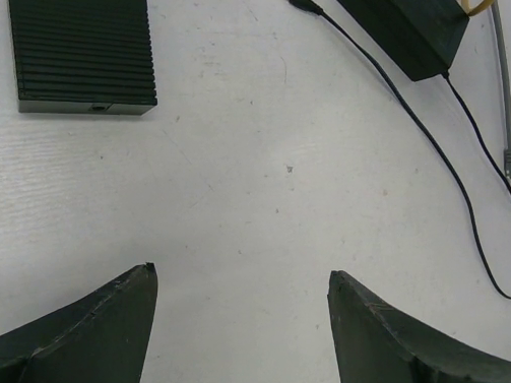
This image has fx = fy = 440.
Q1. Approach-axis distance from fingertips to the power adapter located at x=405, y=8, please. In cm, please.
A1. 24.5 cm

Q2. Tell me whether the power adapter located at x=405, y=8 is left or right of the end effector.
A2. right

